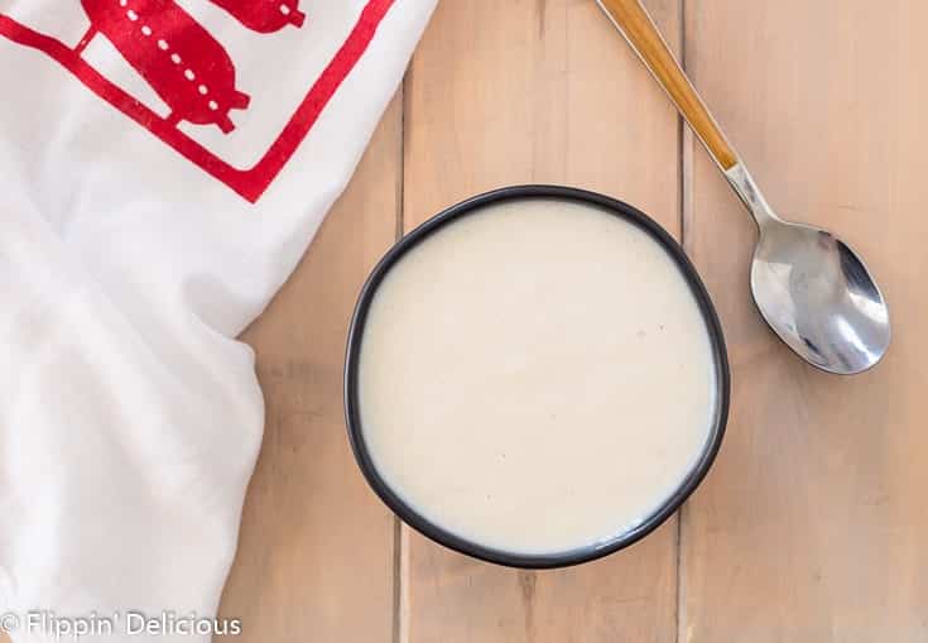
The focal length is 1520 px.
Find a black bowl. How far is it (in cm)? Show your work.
Location: (500, 553)
Edge pixels: (356, 459), (708, 303)
Size in pixels = √((708 - 356)² + (459 - 303)²) = 385 px
Actual size ≈ 12.1 cm
Depth = focal length · actual size / size in pixels = 1520 · 12.1 / 385 = 47.8 cm
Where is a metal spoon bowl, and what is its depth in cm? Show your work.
Location: (820, 298)
Edge pixels: (763, 228), (873, 365)
Size in pixels = √((873 - 763)² + (365 - 228)²) = 176 px
Actual size ≈ 6.1 cm
Depth = focal length · actual size / size in pixels = 1520 · 6.1 / 176 = 52.7 cm
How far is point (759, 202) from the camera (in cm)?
52.2
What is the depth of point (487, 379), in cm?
47.9
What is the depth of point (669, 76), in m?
0.522
